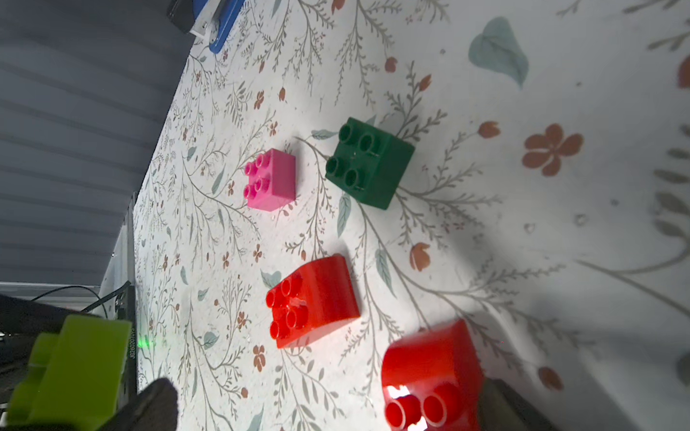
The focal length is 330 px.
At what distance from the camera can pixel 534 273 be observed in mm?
113

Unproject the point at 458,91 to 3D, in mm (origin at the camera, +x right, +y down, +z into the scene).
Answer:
(49, -51, 144)

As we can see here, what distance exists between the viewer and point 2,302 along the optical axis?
108mm

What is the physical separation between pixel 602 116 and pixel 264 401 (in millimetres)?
220

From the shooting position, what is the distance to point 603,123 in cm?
10.6

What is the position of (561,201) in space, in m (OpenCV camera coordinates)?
(0.071, -0.004, 0.110)

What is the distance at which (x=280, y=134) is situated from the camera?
0.251 meters

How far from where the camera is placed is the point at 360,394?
156 mm

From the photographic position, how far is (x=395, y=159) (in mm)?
152

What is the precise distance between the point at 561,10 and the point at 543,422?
12.5 centimetres

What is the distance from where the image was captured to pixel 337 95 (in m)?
0.206

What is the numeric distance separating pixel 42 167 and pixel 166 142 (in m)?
0.245

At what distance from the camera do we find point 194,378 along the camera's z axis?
0.949 ft

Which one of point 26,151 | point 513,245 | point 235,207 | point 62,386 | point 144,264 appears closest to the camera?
point 62,386

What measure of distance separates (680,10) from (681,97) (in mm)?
24

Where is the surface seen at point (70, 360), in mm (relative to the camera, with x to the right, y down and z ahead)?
(-80, 40, 92)

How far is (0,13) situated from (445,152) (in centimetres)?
59.8

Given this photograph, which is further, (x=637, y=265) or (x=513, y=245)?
(x=513, y=245)

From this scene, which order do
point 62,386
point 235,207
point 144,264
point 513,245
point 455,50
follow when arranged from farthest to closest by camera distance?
point 144,264 > point 235,207 > point 455,50 > point 513,245 > point 62,386

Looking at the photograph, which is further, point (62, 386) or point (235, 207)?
point (235, 207)

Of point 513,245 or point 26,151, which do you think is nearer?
point 513,245

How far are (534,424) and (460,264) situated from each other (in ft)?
0.202

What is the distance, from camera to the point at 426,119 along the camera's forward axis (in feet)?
0.508
